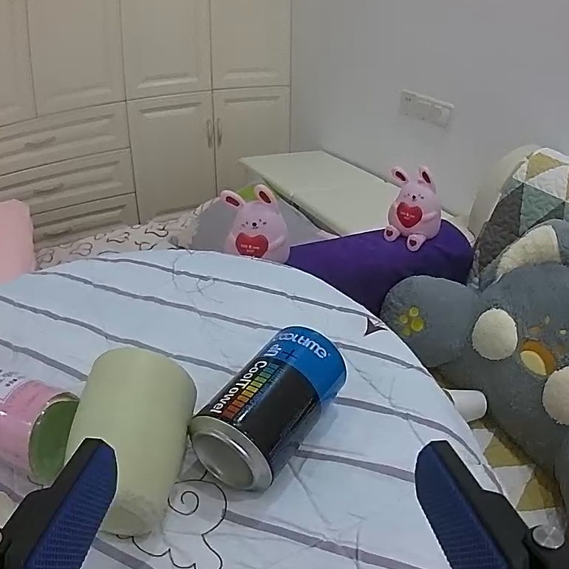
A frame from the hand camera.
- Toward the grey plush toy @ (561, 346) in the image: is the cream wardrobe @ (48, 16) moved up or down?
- down
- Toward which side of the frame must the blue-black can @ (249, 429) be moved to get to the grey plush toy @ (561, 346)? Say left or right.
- right
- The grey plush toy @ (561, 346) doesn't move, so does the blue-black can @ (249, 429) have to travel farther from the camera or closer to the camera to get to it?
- farther
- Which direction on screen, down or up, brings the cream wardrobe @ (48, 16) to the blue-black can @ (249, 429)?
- down
